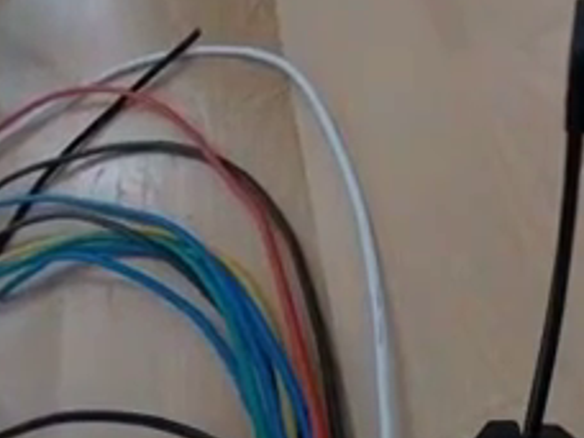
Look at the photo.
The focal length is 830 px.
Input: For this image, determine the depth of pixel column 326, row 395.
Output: 15.4 cm or so.
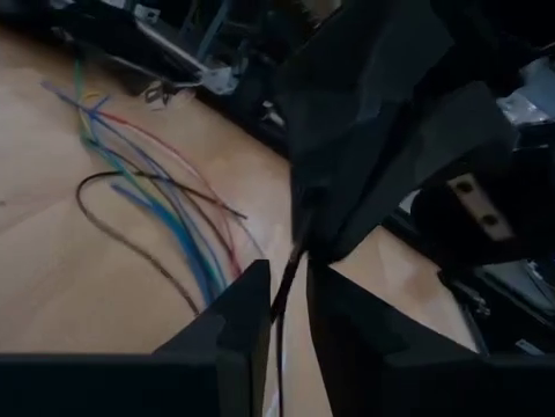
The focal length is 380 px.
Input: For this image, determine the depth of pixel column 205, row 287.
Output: 23.1 cm or so.
